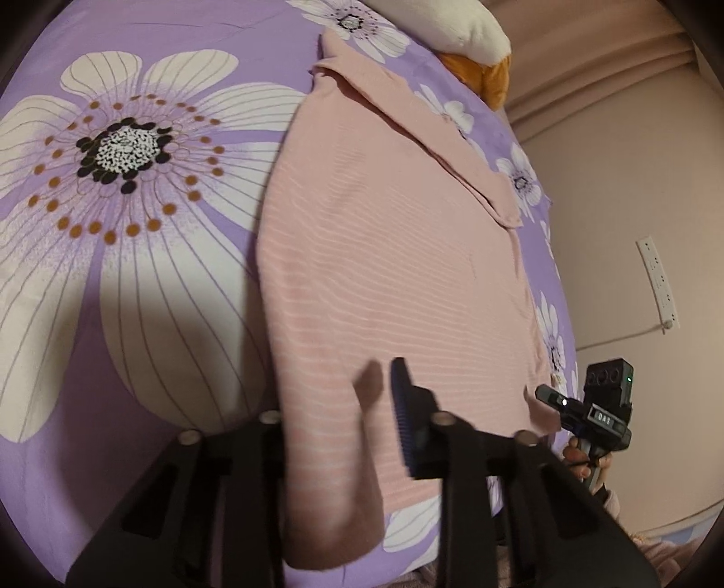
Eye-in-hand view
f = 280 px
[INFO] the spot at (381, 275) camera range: 6.2 inches
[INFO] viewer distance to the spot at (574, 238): 39.9 inches
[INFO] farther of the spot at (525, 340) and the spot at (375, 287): The spot at (525, 340)
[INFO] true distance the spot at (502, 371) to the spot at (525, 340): 3.9 inches
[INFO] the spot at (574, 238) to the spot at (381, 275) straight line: 52.5 inches
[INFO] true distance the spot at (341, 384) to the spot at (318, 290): 1.8 inches
